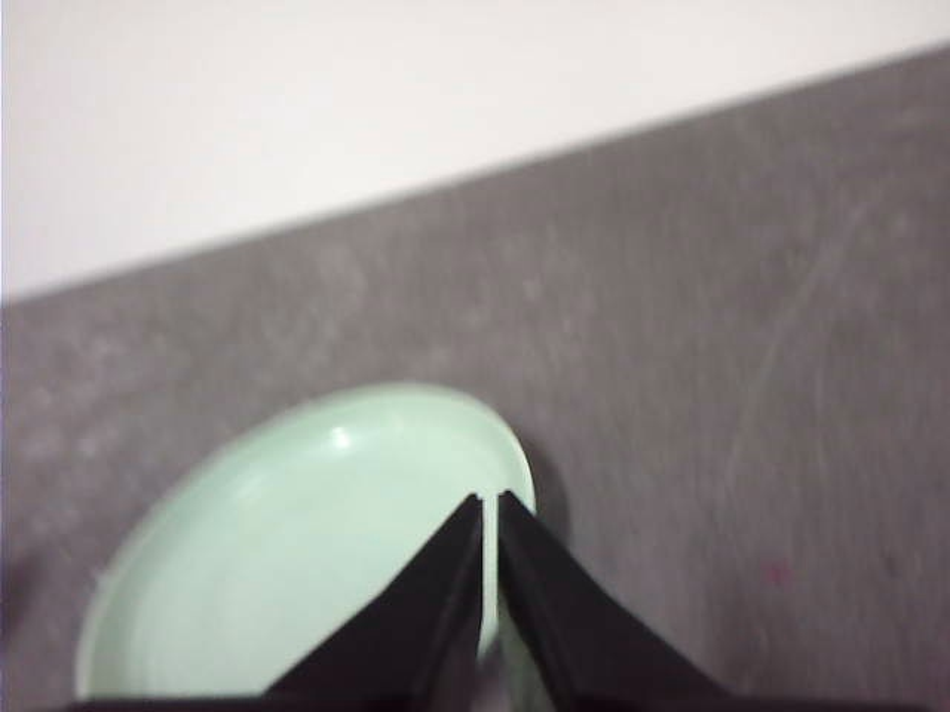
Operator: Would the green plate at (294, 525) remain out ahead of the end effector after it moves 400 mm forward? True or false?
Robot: false
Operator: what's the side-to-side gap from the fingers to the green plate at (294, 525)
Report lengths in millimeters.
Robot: left 96 mm
